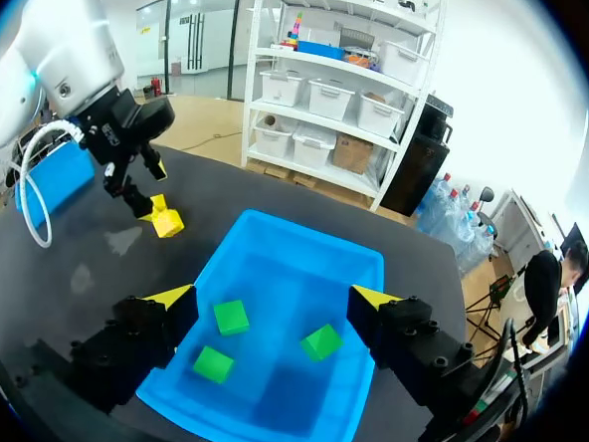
How far is the yellow cubes near (165,221) from me, looking through this camera, in inches? A rough figure will do. Use a full sentence.

Seen from the camera, the yellow cubes near (165,221) lies at a depth of 10 in.

Given pixel (196,263) and pixel (236,42), return the one farther from the camera. Use a full sentence.

In this photo, of pixel (196,263) and pixel (236,42), the more distant one is pixel (236,42).

Depth to pixel (182,221), please. I need it in inches. A rough figure will do. Use a full sentence.

Pixel (182,221) appears at a camera distance of 12 in.

Compute the depth of pixel (358,110) in camera coordinates. I need it in inches. A rough figure will do. Use a full sentence.

Along the camera's viewing axis, pixel (358,110) is 51 in out.

Is the gap between the camera and pixel (224,89) smaller than 200 in? Write 1 for yes and 0 for no.

1

Find the distance between pixel (196,263) and pixel (182,221). I need it in inches. A rough figure will do. Use a full sentence.

The vector from pixel (196,263) to pixel (182,221) has a length of 3 in.

